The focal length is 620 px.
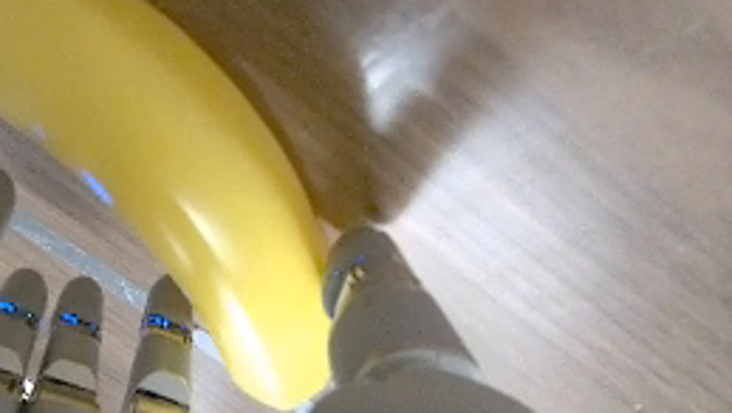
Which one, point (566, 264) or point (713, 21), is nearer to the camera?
point (713, 21)

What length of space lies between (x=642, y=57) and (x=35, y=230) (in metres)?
0.197

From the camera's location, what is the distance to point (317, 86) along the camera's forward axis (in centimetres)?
13.5

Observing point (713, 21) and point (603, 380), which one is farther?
point (603, 380)

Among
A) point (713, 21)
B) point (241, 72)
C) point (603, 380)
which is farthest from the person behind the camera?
point (603, 380)

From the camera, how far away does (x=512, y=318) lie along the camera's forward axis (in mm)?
172

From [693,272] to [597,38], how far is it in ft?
0.177

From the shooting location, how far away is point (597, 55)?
0.383ft

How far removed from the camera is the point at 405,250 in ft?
0.540

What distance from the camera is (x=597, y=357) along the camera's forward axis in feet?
0.569

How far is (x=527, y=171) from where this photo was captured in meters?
0.137

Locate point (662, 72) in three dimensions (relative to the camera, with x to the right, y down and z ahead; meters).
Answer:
(0.041, -0.017, 0.116)

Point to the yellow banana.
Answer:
(117,117)

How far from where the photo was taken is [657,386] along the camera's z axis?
17.5 centimetres

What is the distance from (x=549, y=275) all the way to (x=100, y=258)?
151 millimetres

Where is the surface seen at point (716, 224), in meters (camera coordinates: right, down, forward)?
(0.058, 0.005, 0.134)

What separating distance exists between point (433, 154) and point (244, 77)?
0.136ft

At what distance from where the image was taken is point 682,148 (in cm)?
12.5
